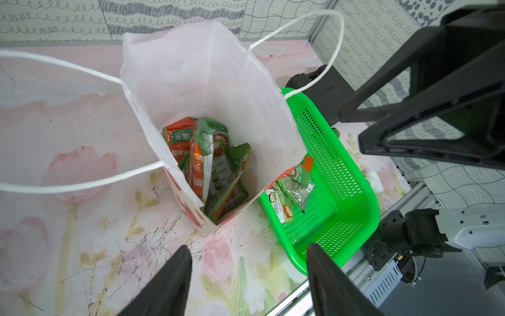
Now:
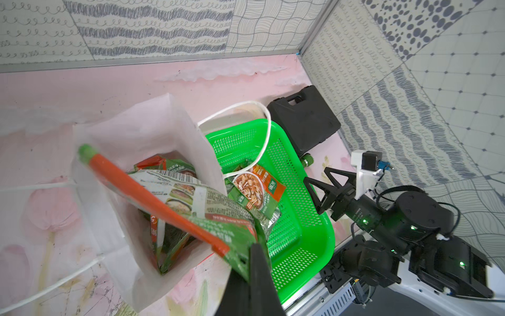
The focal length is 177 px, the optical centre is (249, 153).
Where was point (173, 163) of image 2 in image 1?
[206, 125]
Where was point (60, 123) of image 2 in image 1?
[80, 95]
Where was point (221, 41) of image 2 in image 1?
[235, 24]
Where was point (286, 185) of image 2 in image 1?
[315, 158]
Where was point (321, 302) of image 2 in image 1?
[368, 280]
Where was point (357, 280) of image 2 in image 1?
[400, 257]
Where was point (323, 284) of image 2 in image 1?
[366, 262]
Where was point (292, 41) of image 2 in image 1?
[302, 27]
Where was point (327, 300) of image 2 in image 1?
[374, 278]
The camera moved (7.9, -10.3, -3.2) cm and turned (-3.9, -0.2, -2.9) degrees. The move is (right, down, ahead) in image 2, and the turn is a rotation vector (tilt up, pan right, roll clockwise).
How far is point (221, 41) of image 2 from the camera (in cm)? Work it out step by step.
Same point in image 1: (235, 24)
Lens distortion: small, but non-square pixels can throw off triangulation
Depth by eye: about 64.0 cm
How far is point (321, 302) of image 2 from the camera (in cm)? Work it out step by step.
Same point in image 1: (368, 280)
Lens distortion: small, but non-square pixels can throw off triangulation
Depth by eye: about 47.4 cm
